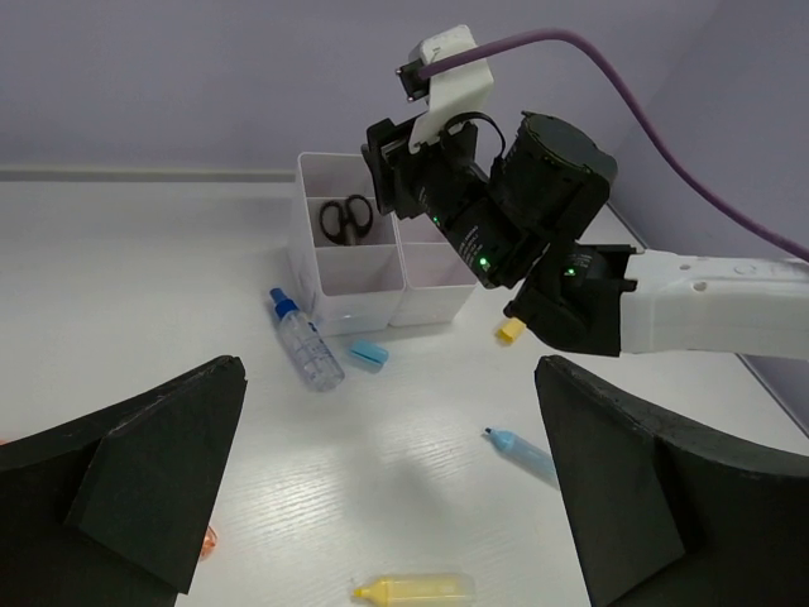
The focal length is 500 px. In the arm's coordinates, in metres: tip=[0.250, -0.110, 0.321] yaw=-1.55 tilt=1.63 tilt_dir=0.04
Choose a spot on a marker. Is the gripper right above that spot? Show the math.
Marker: pixel (515, 448)
Spot straight below the gripper: (279, 601)
Offset right in the image ≈ 0.214 m
Offset up in the image ≈ 0.153 m
Image right, in the arm's axes = (cos(yaw), sin(yaw)) = (cos(-1.55), sin(-1.55)) = (0.021, -1.000)
Image up, in the arm's axes = (-sin(yaw), cos(yaw)) = (1.000, 0.021)
Move = offset right * image right + offset up * image up = 0.214 * (0.021, -1.000) + 0.153 * (1.000, 0.021) = (0.157, -0.211) m
New position = tip + move = (0.250, -0.110) + (0.157, -0.211) = (0.407, -0.321) m
Distance to move = sqrt(0.157^2 + (-0.211)^2) = 0.263 m
Lined up (within 0.02 m)? 0.263 >= 0.02, so no
